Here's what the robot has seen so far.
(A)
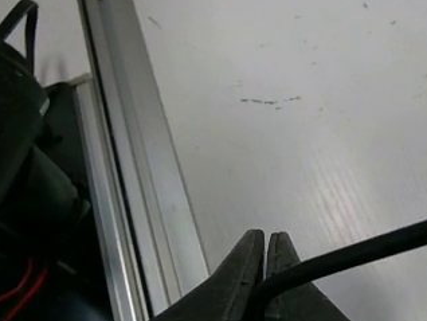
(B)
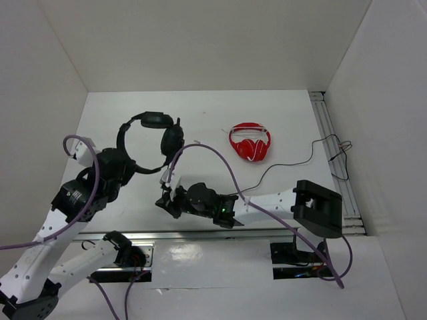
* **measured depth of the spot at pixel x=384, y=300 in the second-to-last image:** 27cm
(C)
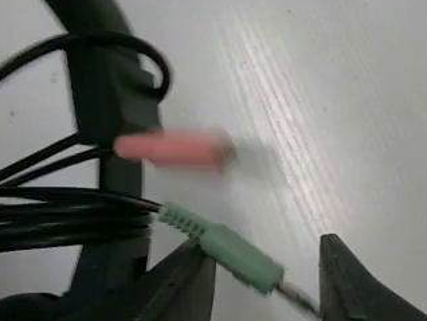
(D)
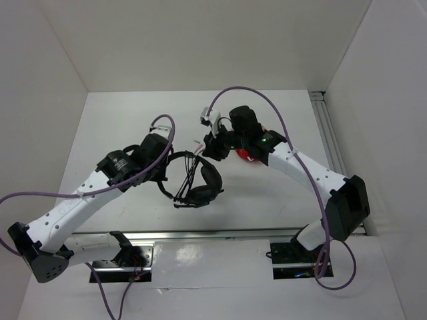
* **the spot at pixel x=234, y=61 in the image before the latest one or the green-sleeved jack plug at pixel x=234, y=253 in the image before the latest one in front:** the green-sleeved jack plug at pixel x=234, y=253 in the image before the latest one
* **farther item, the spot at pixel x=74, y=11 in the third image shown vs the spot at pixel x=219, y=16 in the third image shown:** the spot at pixel x=219, y=16 in the third image shown
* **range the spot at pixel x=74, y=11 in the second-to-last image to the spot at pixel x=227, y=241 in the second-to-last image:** 7cm
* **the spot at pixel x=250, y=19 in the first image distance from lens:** 39cm
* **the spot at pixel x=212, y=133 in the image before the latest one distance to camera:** 37cm
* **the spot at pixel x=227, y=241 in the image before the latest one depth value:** 13cm
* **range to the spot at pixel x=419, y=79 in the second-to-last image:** 35cm
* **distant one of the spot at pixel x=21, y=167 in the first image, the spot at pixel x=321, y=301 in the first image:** the spot at pixel x=21, y=167 in the first image
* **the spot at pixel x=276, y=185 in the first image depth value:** 32cm
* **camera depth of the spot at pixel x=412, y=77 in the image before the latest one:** 35cm
